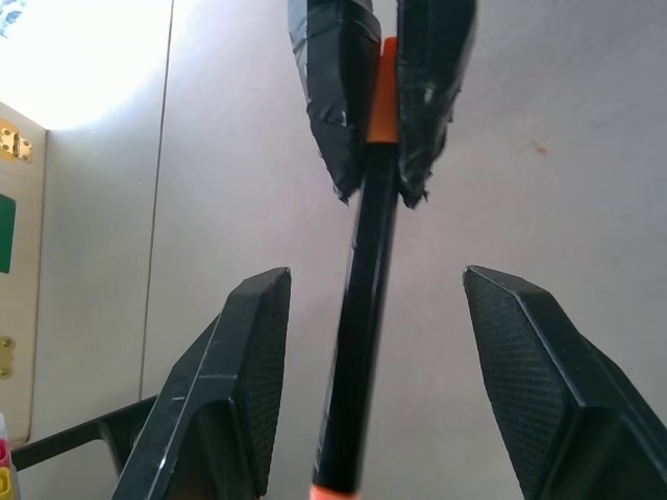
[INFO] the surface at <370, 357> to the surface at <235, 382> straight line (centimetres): 4
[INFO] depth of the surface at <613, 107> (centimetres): 15
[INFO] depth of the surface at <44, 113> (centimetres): 38
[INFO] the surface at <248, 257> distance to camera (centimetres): 21
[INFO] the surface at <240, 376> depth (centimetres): 6
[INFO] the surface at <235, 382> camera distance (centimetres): 6
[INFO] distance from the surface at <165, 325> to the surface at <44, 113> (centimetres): 30
